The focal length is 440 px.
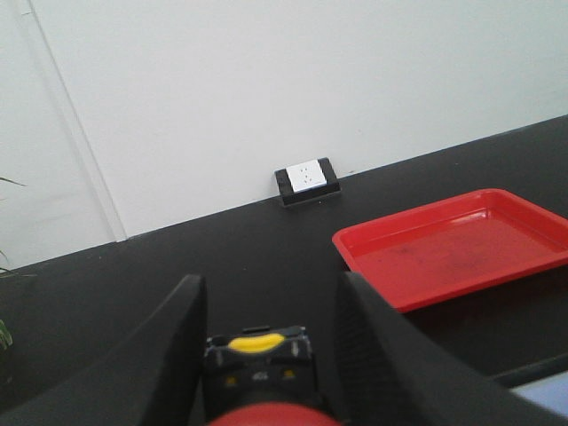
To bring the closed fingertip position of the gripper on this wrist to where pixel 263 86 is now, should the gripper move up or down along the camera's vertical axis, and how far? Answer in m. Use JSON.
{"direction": "up", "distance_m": 0.295}

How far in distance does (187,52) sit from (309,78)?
0.980 ft

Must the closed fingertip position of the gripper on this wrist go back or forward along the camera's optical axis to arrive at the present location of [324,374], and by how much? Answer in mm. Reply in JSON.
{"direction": "forward", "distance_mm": 410}

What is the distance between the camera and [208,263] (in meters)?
0.897

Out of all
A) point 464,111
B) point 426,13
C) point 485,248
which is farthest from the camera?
point 464,111

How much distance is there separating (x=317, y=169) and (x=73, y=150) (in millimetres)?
604

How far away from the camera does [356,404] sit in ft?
0.323

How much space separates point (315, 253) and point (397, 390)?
756mm

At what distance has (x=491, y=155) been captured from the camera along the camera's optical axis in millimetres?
1057

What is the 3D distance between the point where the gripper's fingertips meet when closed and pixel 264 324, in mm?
541

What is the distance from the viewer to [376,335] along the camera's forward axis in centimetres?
8.4

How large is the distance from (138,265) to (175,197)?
232 mm

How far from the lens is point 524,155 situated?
100.8 centimetres

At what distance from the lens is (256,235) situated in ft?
3.155

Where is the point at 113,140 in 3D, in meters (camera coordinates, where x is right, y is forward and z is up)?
(-0.398, 1.075, 0.131)

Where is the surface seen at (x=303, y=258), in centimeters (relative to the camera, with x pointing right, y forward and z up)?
(5.4, 81.3, -12.1)

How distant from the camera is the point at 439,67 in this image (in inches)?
43.97

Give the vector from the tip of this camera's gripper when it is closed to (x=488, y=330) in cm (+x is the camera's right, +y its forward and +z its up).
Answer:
(25.9, 41.6, -13.6)

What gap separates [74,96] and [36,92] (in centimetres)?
8.2

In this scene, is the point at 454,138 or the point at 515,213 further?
the point at 454,138

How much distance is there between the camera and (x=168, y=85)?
41.32 inches

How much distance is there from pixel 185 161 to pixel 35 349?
532 mm

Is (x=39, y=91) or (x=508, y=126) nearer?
(x=39, y=91)

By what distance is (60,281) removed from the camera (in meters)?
0.994

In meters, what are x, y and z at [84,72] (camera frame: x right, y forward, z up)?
(-0.442, 1.021, 0.283)

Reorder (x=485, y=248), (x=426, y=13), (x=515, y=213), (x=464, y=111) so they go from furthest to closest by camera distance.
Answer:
(x=464, y=111), (x=426, y=13), (x=515, y=213), (x=485, y=248)
